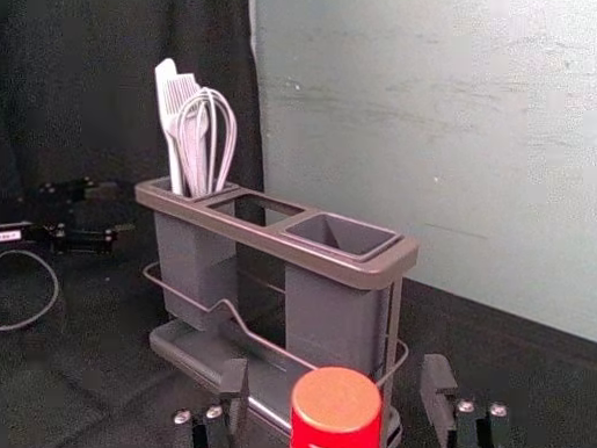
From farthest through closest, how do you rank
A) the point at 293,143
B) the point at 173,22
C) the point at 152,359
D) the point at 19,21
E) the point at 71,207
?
the point at 293,143 > the point at 173,22 > the point at 19,21 > the point at 71,207 > the point at 152,359

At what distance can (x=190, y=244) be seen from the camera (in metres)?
0.366

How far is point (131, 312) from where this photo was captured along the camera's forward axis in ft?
1.621

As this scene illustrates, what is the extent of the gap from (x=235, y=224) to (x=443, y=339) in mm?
269

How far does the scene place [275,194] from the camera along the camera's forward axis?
1.085 m

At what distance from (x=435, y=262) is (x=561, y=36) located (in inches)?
17.13

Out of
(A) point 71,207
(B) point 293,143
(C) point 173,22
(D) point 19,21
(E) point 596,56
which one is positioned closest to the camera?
(A) point 71,207

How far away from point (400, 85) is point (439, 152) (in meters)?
0.140

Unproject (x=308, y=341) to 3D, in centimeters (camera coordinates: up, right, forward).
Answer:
(-7.8, 0.7, 30.8)

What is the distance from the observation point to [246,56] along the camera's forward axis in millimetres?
966

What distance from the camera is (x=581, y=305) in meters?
0.733

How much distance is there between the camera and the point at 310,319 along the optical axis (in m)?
0.301

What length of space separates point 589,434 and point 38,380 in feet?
1.479

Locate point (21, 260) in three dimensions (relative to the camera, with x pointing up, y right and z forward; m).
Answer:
(-0.047, -0.359, 0.594)

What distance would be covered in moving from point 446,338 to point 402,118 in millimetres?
476

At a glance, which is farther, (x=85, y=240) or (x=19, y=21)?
(x=19, y=21)

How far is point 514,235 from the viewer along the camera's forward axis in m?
0.765

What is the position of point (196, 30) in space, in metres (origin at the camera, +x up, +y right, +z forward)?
(0.394, -0.208, 0.913)

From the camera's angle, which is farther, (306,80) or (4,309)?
(306,80)

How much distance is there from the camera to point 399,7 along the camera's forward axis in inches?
29.98

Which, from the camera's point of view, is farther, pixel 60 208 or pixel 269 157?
pixel 269 157

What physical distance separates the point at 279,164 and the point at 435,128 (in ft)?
1.253

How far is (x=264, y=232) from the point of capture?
29.3 centimetres
